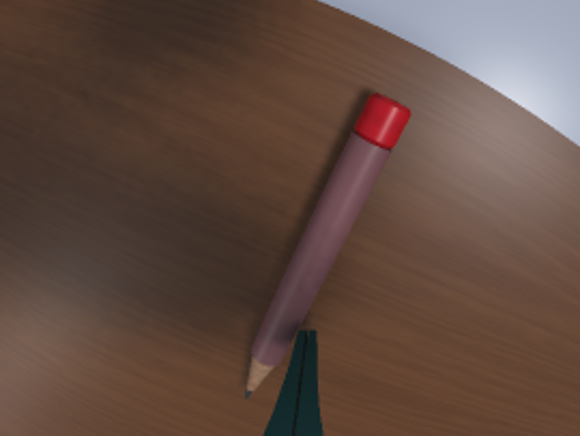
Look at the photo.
Could you estimate how far pixel (172, 402) is from the camera?
Answer: 14.2 centimetres
Could you estimate how far the pen at pixel (327, 230) is from the camera?
Answer: 9.4 centimetres
Could you estimate how far pixel (78, 198) is from the camera?
Answer: 11.4 centimetres
Could you estimate how far pixel (518, 383) is from the camera?
Answer: 11.4 centimetres
Could you estimate how far pixel (138, 318) is from the camera?
Answer: 12.8 centimetres
Could you estimate how far pixel (563, 413) is from the camera?
Answer: 11.6 centimetres
How far does pixel (501, 288) lie from the point of view of this shot?
Answer: 10.2 centimetres
